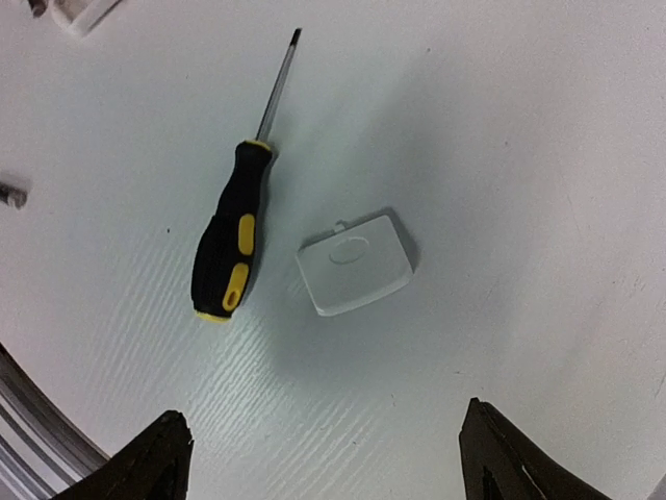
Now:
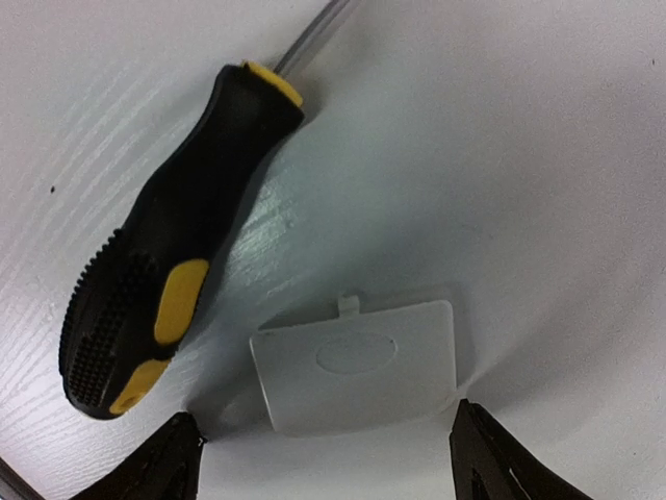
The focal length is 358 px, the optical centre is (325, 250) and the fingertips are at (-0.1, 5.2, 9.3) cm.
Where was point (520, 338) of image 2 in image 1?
[436, 221]
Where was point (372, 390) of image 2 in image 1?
[367, 270]
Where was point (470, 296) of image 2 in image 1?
[398, 210]
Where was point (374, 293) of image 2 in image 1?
[349, 220]
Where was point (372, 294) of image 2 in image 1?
[348, 221]
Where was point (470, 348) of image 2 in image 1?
[408, 234]
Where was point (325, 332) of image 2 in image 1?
[331, 243]
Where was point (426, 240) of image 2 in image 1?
[360, 189]
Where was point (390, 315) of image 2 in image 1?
[360, 227]
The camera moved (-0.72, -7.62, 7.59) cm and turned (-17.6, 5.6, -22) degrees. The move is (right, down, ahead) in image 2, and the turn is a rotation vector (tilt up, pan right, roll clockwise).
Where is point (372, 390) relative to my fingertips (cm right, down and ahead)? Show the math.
Match in image 1: (367, 270)
Lens distortion: small
Without the rotation = (367, 270) rotated by (17.6, -5.6, 22) degrees = (344, 169)
Parallax in y = 169 − 390 = -221 px
Pixels from centre = 169 − 250 = -81 px
Depth = (focal length × move down − pixels from centre × move ahead) / parallax = (358 × (-7.62) − (-81) × 7.59) / (-221) = (-2727.96 − (-614.79)) / (-221) = -2113.17 / (-221) = 9.6 cm
Right of the camera ≈ 1.3 cm
Down from the camera ≈ 4.0 cm
Offset = (right, down, depth) − fingertips = (1.3, 4.0, 9.6) − (-0.1, 5.2, 9.3) = (1.4, -1.2, 0.3) cm
Is that point where the fingertips would close? maybe
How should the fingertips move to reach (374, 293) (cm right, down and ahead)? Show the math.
Match in image 1: (349, 220)
Lens distortion: small
Without the rotation = (349, 220) rotated by (17.6, -5.6, 22) degrees = (347, 111)
Parallax in y = 111 − 293 = -182 px
Pixels from centre = 111 − 250 = -139 px
Depth = (focal length × move down − pixels from centre × move ahead) / parallax = (358 × (-7.62) − (-139) × 7.59) / (-182) = (-2727.96 − (-1055.01)) / (-182) = -1672.95 / (-182) = 9.2 cm
Right of the camera = (x − centre x) × depth / focal length = (374 − 325) × 9.2 / 358 = 1.3 cm
Down from the camera = (y − centre y) × depth / focal length = (293 − 250) × 9.2 / 358 = 1.1 cm
Offset = (right, down, depth) − fingertips = (1.3, 1.1, 9.2) − (-0.1, 5.2, 9.3) = (1.4, -4.1, -0.1) cm
Is that point where the fingertips would close? no
